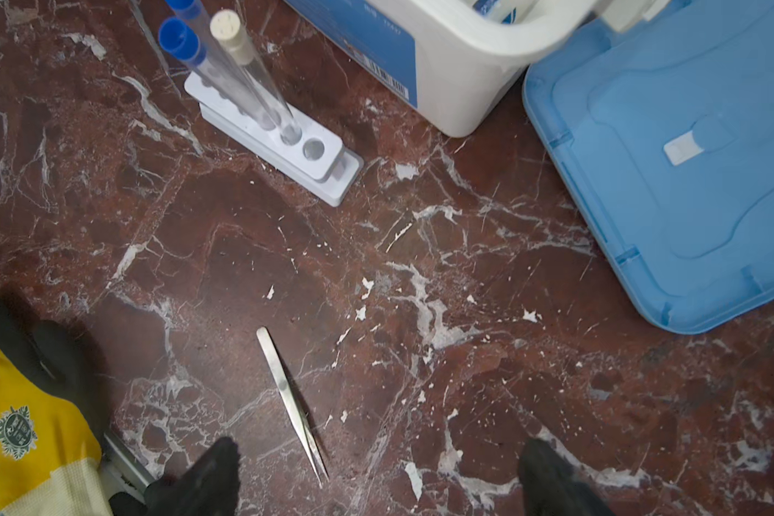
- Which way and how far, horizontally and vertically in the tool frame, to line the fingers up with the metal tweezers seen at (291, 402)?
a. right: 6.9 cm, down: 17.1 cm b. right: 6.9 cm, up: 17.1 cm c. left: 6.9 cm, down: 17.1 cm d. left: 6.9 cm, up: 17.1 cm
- c
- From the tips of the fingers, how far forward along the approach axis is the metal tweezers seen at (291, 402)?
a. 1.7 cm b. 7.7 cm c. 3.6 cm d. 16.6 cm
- d
